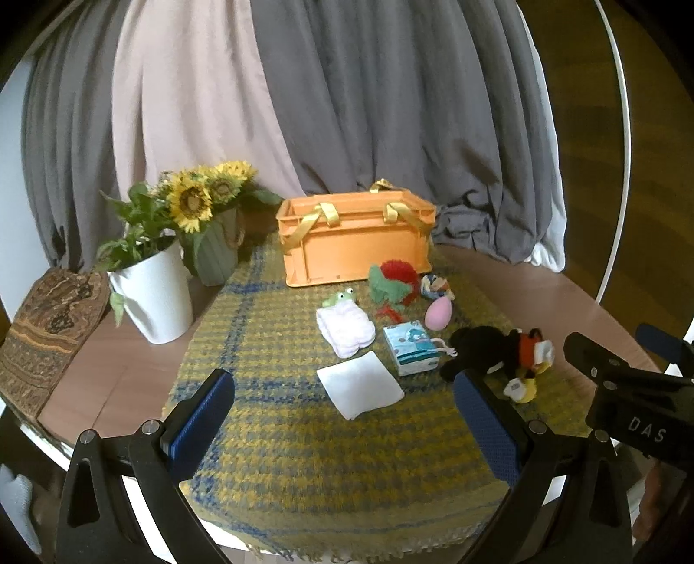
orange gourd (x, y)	orange gourd not visible
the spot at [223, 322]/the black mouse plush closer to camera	the black mouse plush
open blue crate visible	no
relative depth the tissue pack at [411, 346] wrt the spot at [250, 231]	-37 cm
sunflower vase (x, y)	[216, 247]
